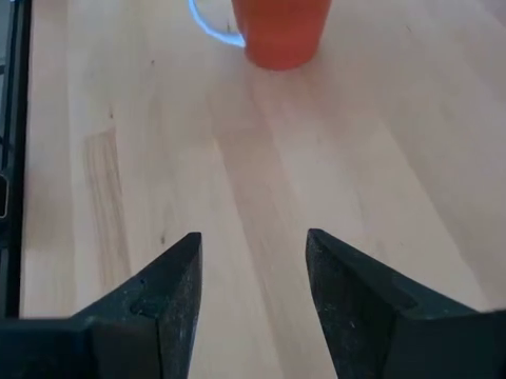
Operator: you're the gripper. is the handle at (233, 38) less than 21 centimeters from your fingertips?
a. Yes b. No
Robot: b
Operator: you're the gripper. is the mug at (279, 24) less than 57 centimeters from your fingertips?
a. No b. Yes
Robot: b
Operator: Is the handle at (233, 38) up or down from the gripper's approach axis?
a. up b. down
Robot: a
